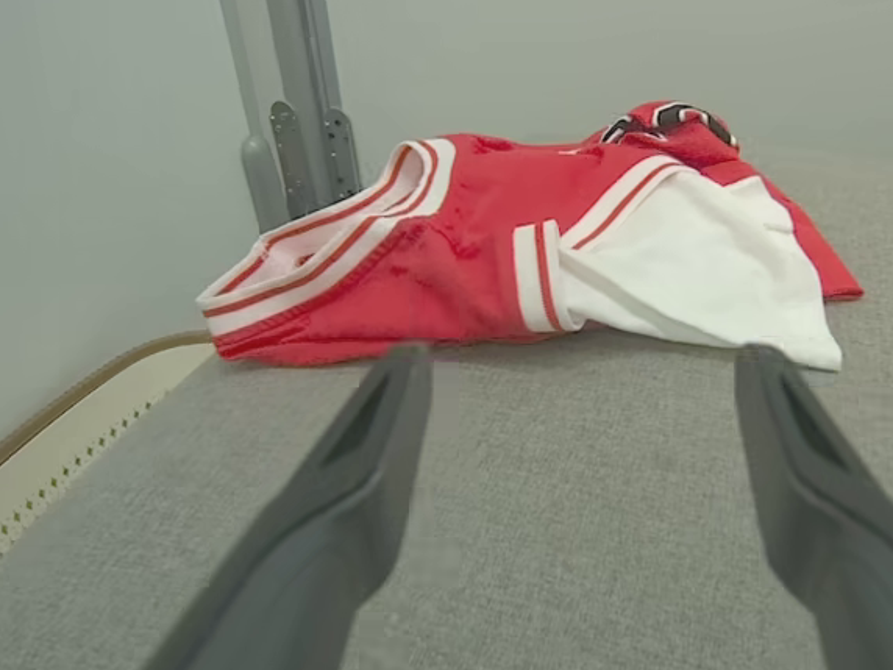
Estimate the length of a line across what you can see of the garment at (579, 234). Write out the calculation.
Real span ≈ 27.1 cm
Edges: (271, 232), (820, 237)
Span in the image = sqrt((820 - 271)^2 + (237 - 232)^2) = 549 px
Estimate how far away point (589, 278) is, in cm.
30.1
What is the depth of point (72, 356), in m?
0.639
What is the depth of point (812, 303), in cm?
32.4
